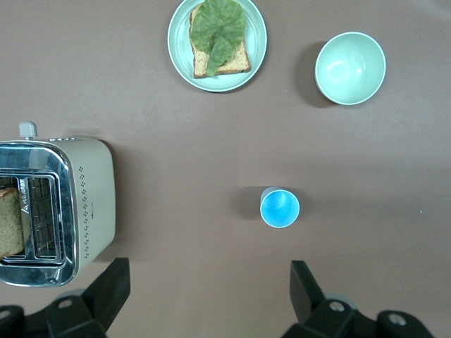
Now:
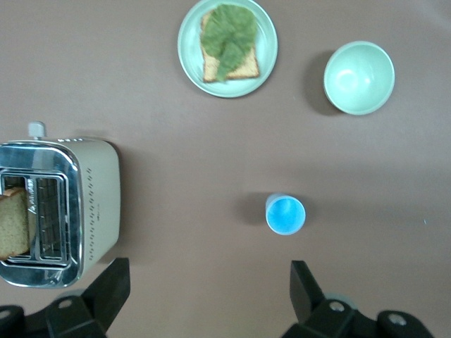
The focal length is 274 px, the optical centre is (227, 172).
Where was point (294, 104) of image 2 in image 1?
[286, 97]
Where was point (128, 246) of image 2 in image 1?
[125, 244]
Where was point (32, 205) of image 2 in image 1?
[25, 205]
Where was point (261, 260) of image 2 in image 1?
[258, 254]
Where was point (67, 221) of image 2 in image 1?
[60, 220]
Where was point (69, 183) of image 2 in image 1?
[61, 182]
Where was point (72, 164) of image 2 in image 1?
[63, 163]
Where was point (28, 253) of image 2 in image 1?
[23, 252]
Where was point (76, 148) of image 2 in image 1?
[67, 147]
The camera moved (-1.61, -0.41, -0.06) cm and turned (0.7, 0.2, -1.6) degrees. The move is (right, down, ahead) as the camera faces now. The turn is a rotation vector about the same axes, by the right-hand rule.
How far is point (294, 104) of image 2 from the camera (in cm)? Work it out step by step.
Match in image 1: (286, 97)
Lens distortion: small
Corrected for the turn = (286, 97) rotated by (-0.7, -0.2, 1.6) degrees = (287, 102)
Shift in x = 287 - 294 = -7 px, too small to triangulate
Depth: about 58.7 cm
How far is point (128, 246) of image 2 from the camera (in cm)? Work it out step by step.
Match in image 1: (125, 244)
Lens distortion: small
Corrected for the turn = (125, 244) rotated by (-0.7, -0.2, 1.6) degrees = (122, 245)
Shift in x = 122 - 128 = -6 px, too small to triangulate
Depth: about 63.6 cm
